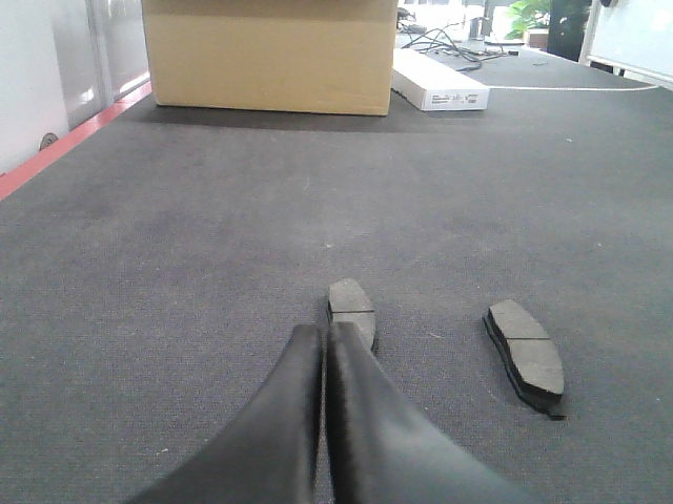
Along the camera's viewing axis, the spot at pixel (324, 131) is 901 mm out.
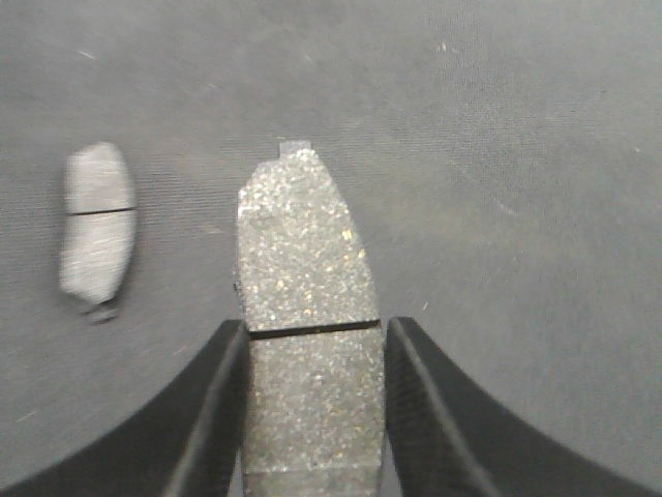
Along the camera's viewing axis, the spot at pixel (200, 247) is 318 mm out.
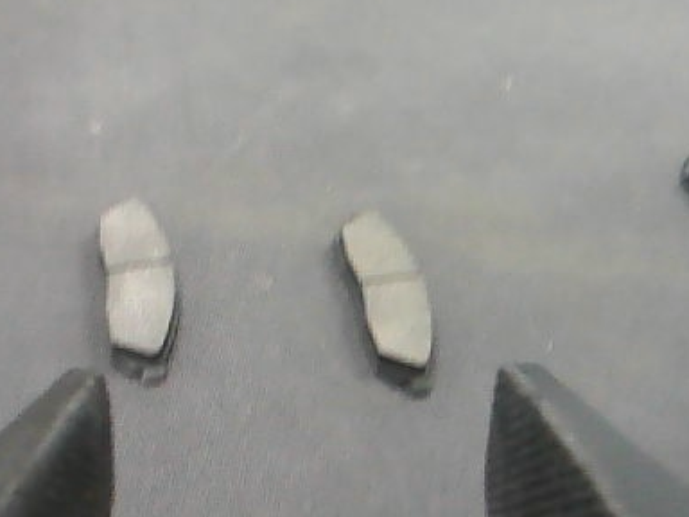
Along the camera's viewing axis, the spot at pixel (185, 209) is 483 mm out.
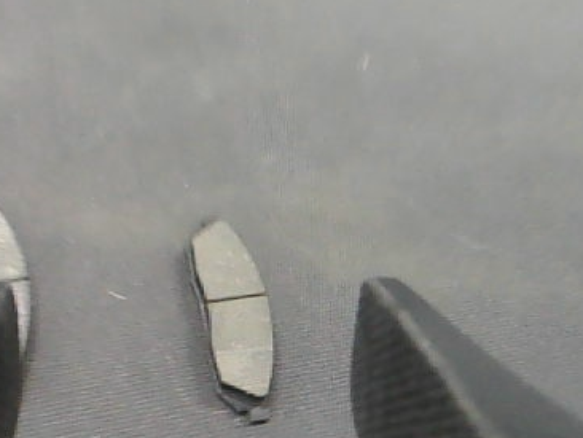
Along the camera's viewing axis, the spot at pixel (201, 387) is 399 mm out.
